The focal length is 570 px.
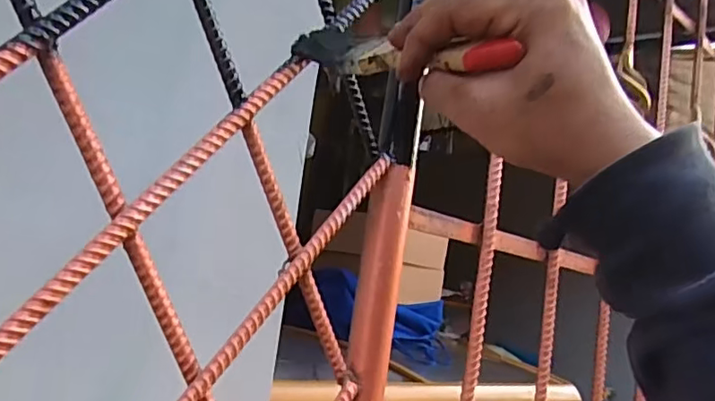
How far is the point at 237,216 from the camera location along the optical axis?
0.45 m

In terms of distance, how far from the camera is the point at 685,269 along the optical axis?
217 millimetres

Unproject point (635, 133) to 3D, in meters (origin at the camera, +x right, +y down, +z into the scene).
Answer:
(0.118, -0.028, 0.242)

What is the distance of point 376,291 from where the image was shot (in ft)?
1.40

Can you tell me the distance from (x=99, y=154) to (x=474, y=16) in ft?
0.67

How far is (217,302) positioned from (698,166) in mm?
347

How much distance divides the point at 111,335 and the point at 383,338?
191 millimetres

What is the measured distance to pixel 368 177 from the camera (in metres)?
0.42

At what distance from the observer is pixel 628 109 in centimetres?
24.4

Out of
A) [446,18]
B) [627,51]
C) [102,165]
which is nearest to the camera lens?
[446,18]

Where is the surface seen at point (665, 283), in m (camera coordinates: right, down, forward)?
(0.120, 0.032, 0.223)

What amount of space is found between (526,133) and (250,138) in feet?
0.60

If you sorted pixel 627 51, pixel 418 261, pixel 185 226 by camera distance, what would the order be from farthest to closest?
pixel 418 261 > pixel 627 51 > pixel 185 226

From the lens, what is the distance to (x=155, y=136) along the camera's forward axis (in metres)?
0.43

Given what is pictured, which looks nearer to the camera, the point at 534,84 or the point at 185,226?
the point at 534,84

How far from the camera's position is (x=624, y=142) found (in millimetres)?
241

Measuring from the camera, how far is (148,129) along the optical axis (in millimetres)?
427

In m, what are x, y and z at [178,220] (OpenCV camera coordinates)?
(-0.134, 0.015, 0.429)

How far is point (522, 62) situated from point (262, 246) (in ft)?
0.92

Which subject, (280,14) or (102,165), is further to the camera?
(280,14)

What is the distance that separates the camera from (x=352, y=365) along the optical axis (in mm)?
416

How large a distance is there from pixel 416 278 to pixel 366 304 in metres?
0.89

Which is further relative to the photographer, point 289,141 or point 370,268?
point 289,141
